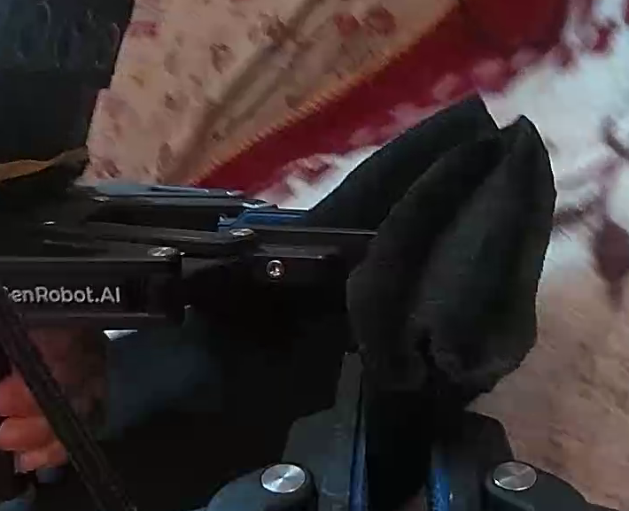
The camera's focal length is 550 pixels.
### Give me the depth of the spot at (581, 348). I need it in centimetres. No need to be exact. Return JSON.
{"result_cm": 14}

### Give me the depth of the spot at (151, 134). I need it in centimetres. No need to be exact. Return JSON.
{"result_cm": 52}

### Give me the depth of the spot at (592, 376). I need it in centimetres. No need to be exact. Return JSON.
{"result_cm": 14}

### Give me the depth of the spot at (337, 436). I need it in centimetres. No need to be exact. Return JSON.
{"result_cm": 9}

### Give me the depth of the spot at (357, 97). I need it in centimetres. No need to be exact. Return JSON.
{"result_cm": 40}

### Give me the depth of the spot at (538, 396). I need it in centimetres. No need to be exact. Return JSON.
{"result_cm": 15}

### So how far away from us is the spot at (354, 112) in this picture in centimetres? No need to be exact. Return JSON.
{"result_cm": 38}

